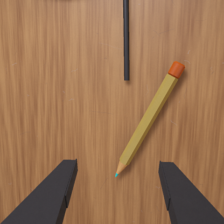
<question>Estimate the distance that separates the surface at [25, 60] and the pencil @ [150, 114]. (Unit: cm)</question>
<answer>11.9 centimetres</answer>
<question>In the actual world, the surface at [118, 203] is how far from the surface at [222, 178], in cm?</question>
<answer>Estimated: 8.5 centimetres.</answer>
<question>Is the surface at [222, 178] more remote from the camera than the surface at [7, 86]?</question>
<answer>no</answer>
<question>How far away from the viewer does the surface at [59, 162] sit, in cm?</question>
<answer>I'd estimate 19.5 centimetres.</answer>
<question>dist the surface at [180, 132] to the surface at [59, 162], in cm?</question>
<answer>About 10.8 centimetres, straight-line.</answer>
